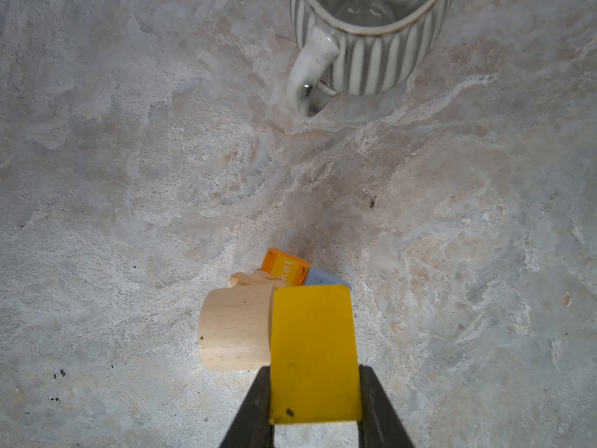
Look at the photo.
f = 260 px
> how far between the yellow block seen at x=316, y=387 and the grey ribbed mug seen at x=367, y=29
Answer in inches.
6.2 in
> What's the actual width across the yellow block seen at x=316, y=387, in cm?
2.9 cm
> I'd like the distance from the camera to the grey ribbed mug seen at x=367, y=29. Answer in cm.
13.6 cm
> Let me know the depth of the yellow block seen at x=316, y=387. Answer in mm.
84 mm
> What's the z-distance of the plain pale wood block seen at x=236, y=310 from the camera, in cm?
11.0 cm
